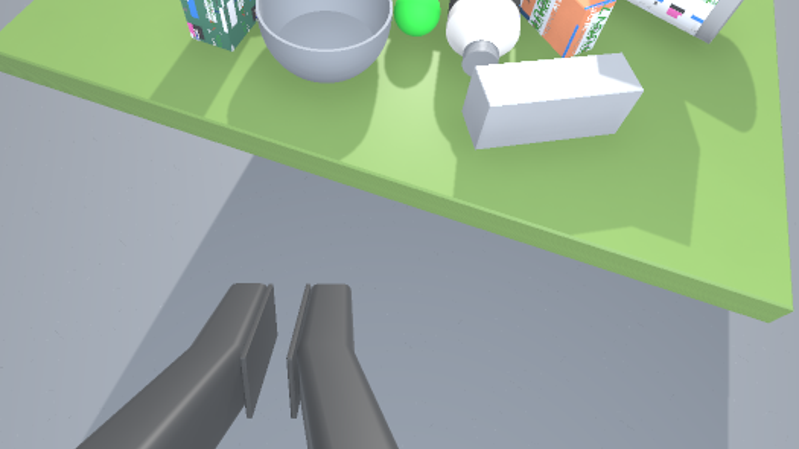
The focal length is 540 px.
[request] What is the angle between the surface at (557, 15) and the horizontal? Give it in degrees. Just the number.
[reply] 90
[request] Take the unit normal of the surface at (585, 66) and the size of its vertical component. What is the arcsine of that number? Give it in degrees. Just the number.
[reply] 90
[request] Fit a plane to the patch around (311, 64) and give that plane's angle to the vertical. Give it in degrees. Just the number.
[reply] 7
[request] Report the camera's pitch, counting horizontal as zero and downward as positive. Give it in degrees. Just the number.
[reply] 60
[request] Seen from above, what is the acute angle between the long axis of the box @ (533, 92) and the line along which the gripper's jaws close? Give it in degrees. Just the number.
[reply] 11
